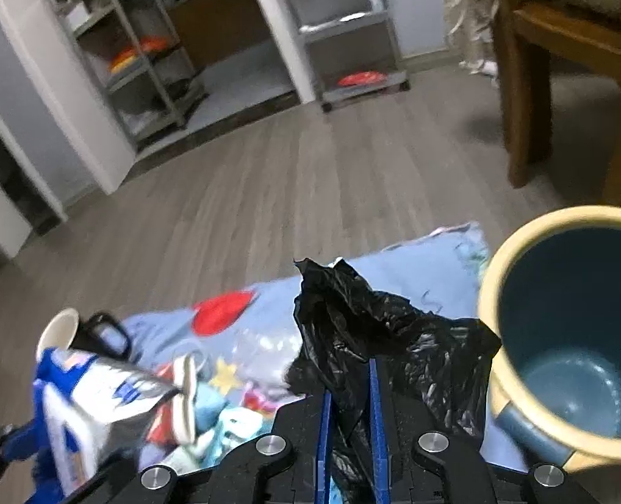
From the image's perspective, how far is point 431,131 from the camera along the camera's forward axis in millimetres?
1017

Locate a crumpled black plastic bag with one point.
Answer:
(384, 340)

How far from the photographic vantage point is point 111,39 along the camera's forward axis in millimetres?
1831

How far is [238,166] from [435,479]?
1.325 metres

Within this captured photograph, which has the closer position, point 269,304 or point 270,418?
point 270,418

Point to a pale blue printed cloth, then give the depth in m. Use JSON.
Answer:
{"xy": [255, 304], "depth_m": 0.429}

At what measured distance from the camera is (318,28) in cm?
113.7

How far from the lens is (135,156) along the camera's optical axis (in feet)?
6.673

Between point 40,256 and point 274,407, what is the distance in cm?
203.1

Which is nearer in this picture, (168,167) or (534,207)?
(534,207)

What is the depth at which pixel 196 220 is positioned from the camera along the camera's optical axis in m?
1.150

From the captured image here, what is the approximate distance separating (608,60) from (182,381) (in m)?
0.605

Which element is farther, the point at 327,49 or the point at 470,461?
the point at 327,49

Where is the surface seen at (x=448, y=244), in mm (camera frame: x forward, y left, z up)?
(398, -153, 9)

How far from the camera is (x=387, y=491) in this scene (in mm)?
63

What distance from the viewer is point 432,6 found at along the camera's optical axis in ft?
3.970

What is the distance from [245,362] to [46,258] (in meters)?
1.861

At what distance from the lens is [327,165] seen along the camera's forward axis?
3.528 ft

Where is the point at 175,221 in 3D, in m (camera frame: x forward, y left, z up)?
(1.203, 0.452, 0.106)
